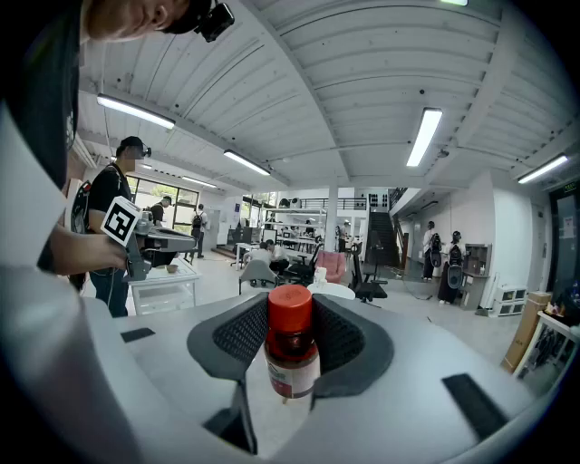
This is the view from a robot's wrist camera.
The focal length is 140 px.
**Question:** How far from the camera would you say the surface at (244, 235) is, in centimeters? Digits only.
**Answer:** 367

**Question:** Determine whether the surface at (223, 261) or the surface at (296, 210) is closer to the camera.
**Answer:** surface at (296, 210)

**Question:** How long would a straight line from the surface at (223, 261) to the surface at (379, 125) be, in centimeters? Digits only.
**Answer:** 535

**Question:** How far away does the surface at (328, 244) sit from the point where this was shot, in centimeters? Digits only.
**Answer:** 365

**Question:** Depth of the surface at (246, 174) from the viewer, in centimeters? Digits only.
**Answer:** 416

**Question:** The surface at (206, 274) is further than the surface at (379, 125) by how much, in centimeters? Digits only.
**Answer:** 156

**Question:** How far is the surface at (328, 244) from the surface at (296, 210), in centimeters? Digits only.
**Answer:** 127

